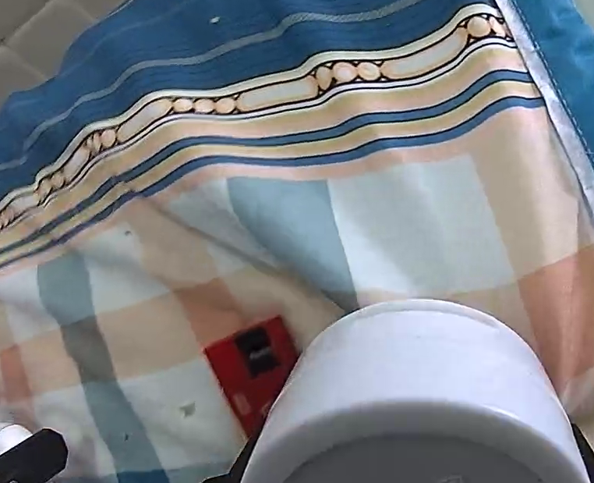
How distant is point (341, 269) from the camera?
13.8cm

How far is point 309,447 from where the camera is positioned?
7.1 cm

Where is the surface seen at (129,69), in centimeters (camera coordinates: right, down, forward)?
(-7.5, -7.4, 19.1)

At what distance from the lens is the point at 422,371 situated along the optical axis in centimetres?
7.2

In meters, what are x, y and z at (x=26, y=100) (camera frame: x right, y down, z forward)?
(-0.153, -0.080, 0.228)

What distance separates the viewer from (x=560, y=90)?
0.418 ft

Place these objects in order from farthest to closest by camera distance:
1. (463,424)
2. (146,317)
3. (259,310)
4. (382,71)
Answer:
(146,317), (259,310), (382,71), (463,424)

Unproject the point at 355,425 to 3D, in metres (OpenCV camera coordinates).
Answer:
(0.008, 0.027, 0.068)

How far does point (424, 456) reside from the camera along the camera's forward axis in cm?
6.8

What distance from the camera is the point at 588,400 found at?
0.387 feet

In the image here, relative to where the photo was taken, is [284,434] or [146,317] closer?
[284,434]

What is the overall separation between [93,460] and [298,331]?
13.3 cm

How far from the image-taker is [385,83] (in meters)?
0.15

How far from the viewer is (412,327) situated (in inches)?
3.46

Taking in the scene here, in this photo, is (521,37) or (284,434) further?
(521,37)

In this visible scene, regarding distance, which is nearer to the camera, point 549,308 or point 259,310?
point 549,308

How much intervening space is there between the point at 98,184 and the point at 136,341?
68 millimetres

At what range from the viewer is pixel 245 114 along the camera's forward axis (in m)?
0.17

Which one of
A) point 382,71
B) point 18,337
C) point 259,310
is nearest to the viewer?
point 382,71

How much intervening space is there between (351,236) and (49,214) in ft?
0.51

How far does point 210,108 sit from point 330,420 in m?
0.13

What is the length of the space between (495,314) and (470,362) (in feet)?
0.17
